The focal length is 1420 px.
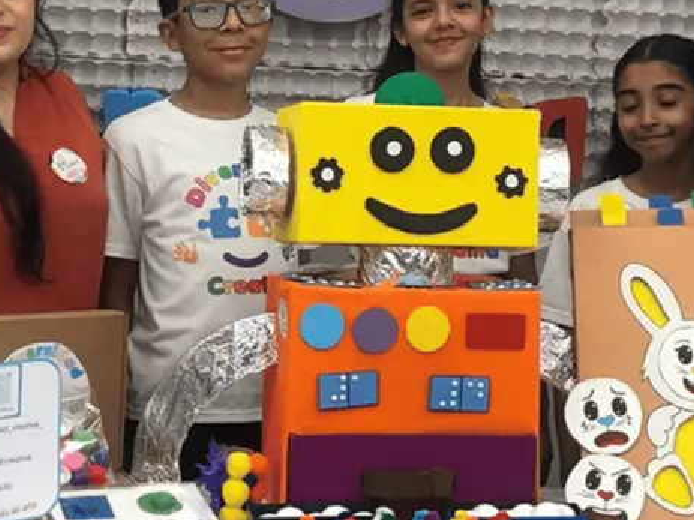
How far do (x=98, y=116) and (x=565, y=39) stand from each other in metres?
1.15

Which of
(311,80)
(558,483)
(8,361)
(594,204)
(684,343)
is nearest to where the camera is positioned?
(8,361)

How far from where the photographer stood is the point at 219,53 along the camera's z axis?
2.21m

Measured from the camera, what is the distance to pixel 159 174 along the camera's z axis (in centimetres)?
219

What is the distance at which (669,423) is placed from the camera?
5.72 feet

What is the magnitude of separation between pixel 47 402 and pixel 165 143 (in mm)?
816

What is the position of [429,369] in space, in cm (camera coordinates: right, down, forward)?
(9, 13, 163)

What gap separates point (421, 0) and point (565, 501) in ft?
3.44

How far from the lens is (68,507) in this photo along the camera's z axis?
1.64 metres

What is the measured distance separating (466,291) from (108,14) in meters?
1.90

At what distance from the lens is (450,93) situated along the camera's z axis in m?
2.45

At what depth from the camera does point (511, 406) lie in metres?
1.66

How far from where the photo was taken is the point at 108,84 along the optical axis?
10.9 feet

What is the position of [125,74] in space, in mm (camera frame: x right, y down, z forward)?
(-520, -436, 3329)

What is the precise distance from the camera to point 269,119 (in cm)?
235

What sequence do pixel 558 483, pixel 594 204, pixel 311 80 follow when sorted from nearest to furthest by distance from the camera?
1. pixel 558 483
2. pixel 594 204
3. pixel 311 80

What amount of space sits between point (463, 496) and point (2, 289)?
0.80 meters

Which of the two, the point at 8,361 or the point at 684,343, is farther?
the point at 684,343

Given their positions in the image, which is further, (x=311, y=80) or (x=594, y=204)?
(x=311, y=80)

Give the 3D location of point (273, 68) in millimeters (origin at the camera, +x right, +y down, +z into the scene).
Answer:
(-174, -456, 3372)

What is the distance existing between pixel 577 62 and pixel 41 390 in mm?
2302

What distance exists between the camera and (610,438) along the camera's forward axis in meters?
1.74

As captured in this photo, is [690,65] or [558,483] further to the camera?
[690,65]
